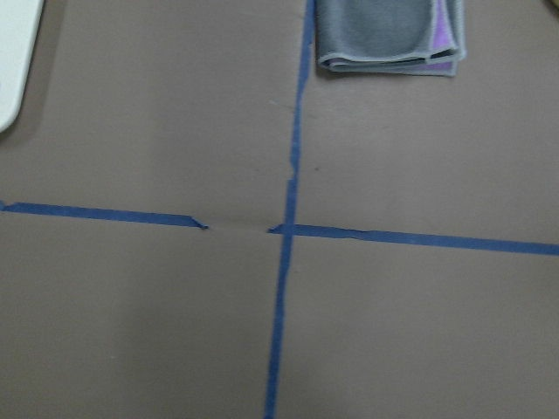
Let me know whether point (486, 185) is farther from the camera than 80 cm. Return a boolean.

false

How far does point (204, 255) lie from the point of view of this shot in centimeters? Digits only.

37.0

Depth to point (519, 241), please. Give it in centimeters. Digits only.

36.5

How far into the scene is point (132, 44), counting from the camera in centimeters? Digits only.

39.2

What's the straight distance from point (510, 160) over to point (258, 87) in centimeters? Digits only.

24.3

